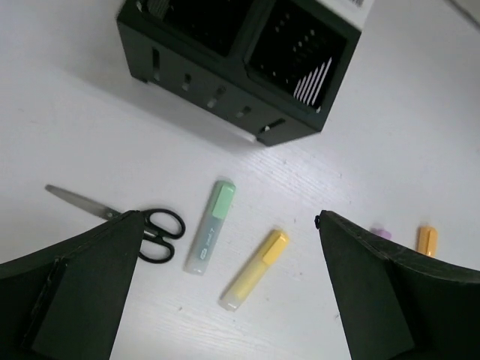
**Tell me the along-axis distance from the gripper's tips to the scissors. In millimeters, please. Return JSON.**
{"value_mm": 89}

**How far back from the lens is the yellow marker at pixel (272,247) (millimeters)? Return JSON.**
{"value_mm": 373}

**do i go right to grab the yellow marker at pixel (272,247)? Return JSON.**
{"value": true}

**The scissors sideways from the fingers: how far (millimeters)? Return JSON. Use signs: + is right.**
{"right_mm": -95}

